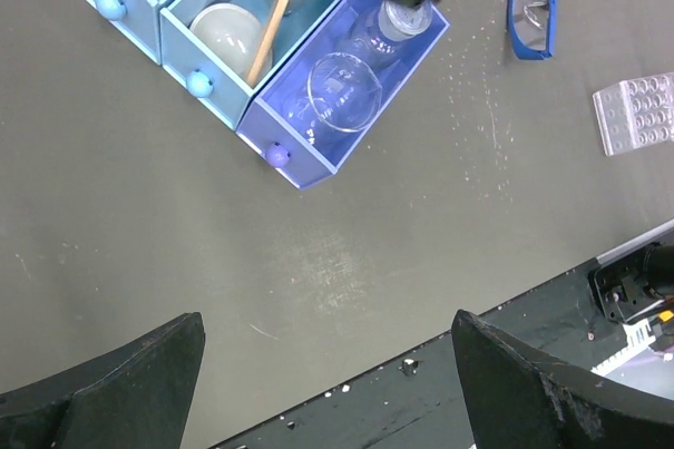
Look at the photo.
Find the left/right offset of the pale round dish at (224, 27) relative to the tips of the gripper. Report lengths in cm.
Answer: left 7.9 cm
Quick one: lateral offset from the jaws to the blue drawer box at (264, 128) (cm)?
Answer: left 4.6 cm
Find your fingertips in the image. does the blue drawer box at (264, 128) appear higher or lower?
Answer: higher
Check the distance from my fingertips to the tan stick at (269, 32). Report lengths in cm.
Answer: 26.2 cm
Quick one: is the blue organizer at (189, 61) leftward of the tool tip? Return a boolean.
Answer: true
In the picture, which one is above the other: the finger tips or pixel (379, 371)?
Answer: the finger tips
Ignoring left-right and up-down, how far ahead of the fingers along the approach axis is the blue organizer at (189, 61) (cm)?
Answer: 22.4 cm
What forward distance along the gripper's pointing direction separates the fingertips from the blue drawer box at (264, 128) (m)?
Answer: 0.201 m
